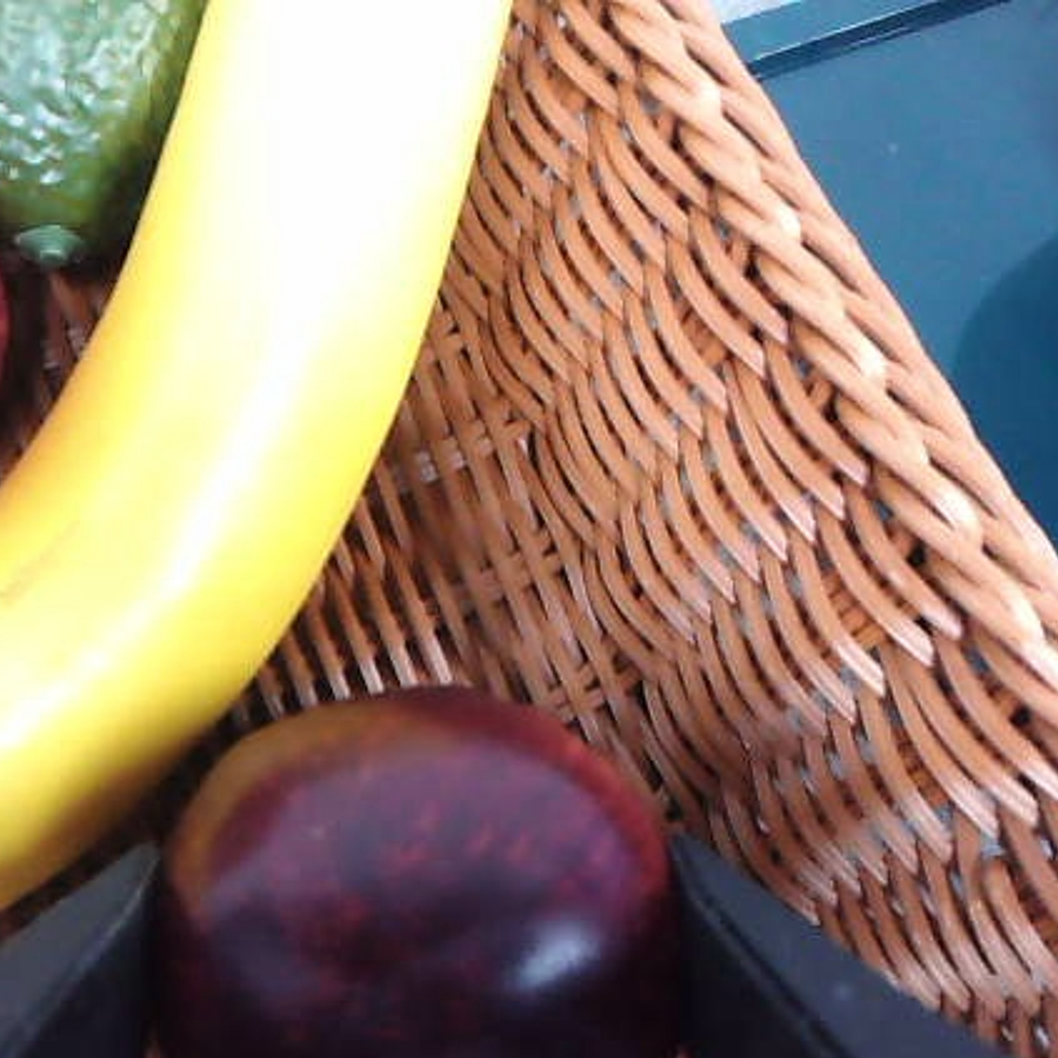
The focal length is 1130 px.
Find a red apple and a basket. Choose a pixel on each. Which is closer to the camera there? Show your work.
Red apple: pixel (418, 926), depth ≈ 9.4 cm
Basket: pixel (686, 506), depth ≈ 16.1 cm
Depths: 9.4 < 16.1
Answer: red apple
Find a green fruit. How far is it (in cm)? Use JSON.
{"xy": [41, 101], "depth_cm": 15.8}
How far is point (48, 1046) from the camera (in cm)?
8.9
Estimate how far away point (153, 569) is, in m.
0.137
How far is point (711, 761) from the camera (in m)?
0.166
